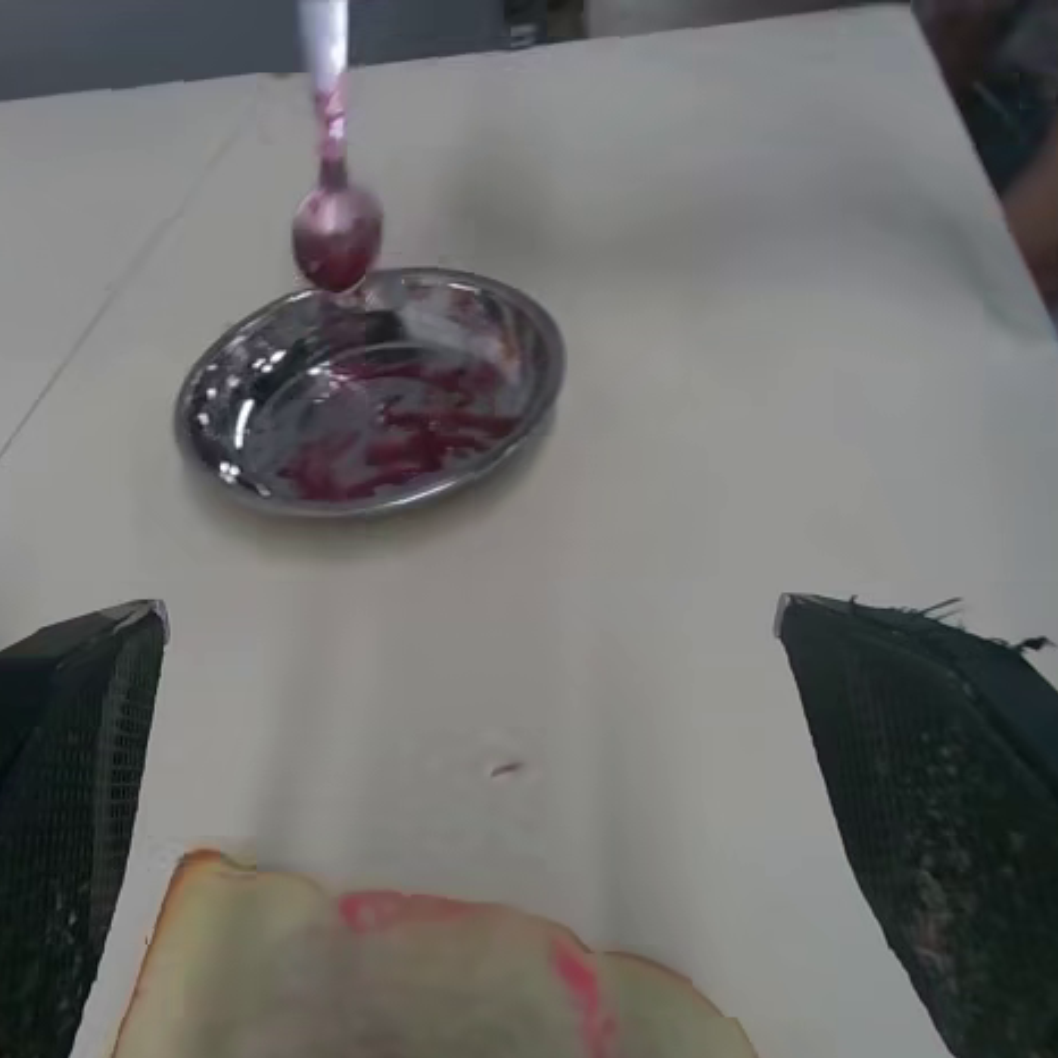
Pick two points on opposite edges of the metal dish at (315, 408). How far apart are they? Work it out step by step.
Real span ≈ 13.6 cm
Opposite edges: (181, 442), (562, 347)
Span in pixels = sqrt((562 - 181)^2 + (442 - 347)^2) = 393 px
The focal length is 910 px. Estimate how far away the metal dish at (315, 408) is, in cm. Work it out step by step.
Distance from the camera = focal length * real span / span in pixels = 910 * 13.6 / 393 = 31.5 cm
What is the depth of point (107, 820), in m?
0.08
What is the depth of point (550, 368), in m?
0.31
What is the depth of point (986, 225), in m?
0.36
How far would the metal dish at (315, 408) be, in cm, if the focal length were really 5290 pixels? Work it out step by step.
Distance from the camera = focal length * real span / span in pixels = 5290 * 13.6 / 393 = 183.1 cm
